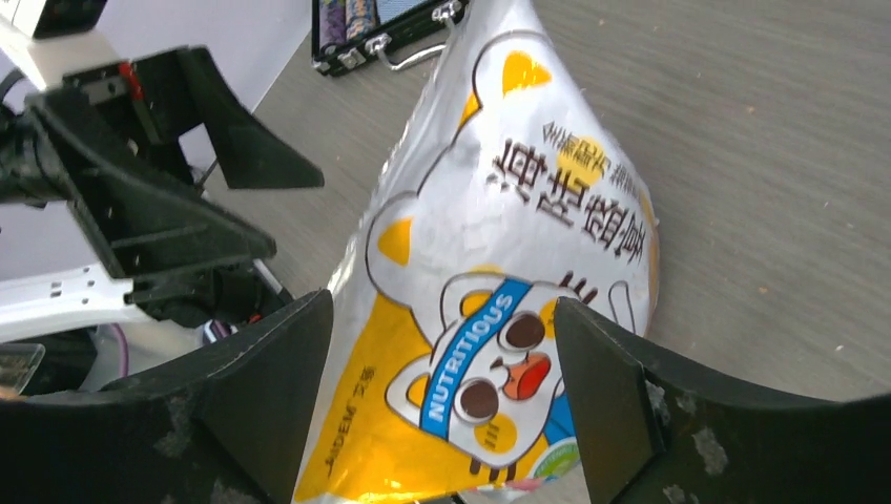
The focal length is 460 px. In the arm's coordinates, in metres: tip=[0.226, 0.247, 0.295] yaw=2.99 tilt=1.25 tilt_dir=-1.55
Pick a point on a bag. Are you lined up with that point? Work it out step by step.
Bag: pixel (509, 223)
Spot straight below the gripper: (532, 344)
Error right in the picture ≈ 0.005 m, ignoring height (the point only appears left of the landing spot because of the viewpoint)
Error up in the picture ≈ 0.050 m
Picture right, in the arm's axes = (cos(yaw), sin(yaw)) = (cos(2.99), sin(2.99)) = (-0.989, 0.151)
Picture up, in the arm's axes = (-sin(yaw), cos(yaw)) = (-0.151, -0.989)
Move = error right * picture right + error up * picture up = 0.005 * (-0.989, 0.151) + 0.050 * (-0.151, -0.989) = (-0.012, -0.049) m
Target = tip + move = (0.226, 0.247) + (-0.012, -0.049) = (0.214, 0.198) m
Length of the move = sqrt((-0.012)^2 + (-0.049)^2) = 0.050 m
Lined up (within 0.02 m)? 0.050 >= 0.02, so no
